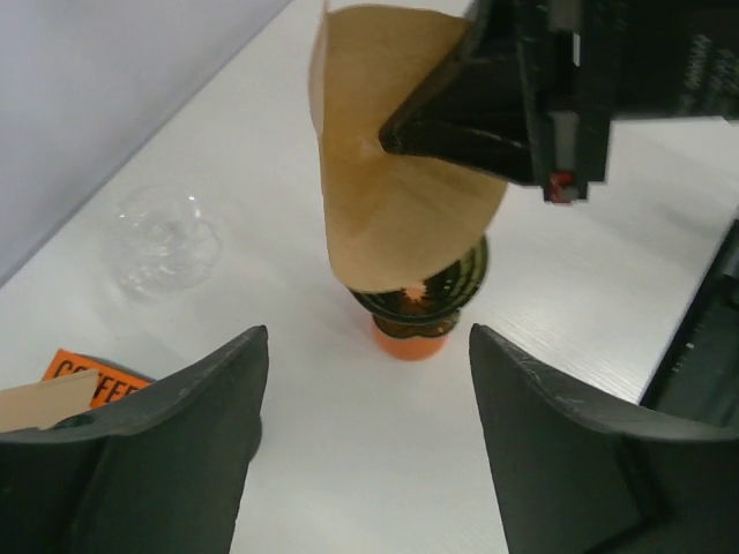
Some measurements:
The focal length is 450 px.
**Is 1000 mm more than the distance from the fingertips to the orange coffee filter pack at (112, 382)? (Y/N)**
Y.

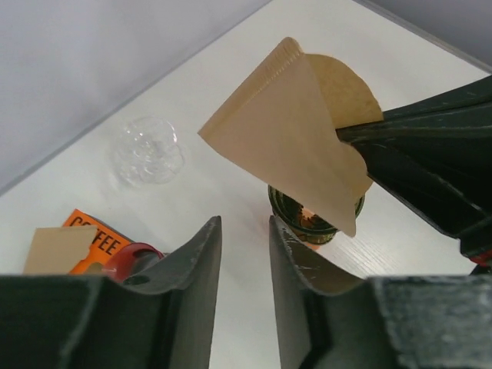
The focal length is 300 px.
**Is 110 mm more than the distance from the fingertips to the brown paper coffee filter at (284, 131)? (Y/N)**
Y.

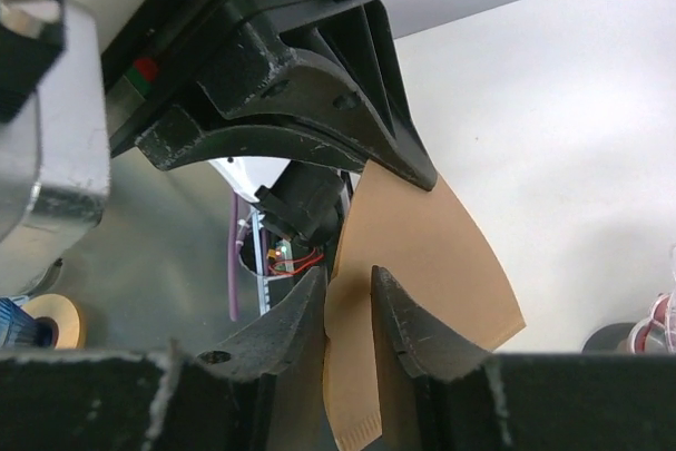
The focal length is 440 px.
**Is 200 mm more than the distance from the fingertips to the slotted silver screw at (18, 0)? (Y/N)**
Y.

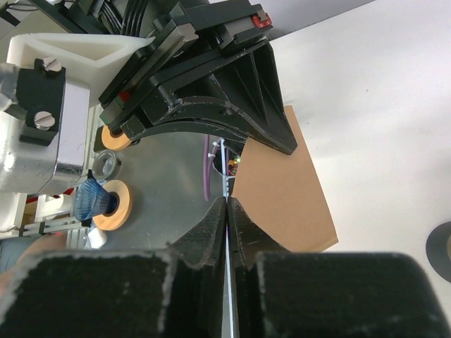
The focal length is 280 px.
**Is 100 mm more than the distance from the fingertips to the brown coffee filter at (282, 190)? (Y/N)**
Y.

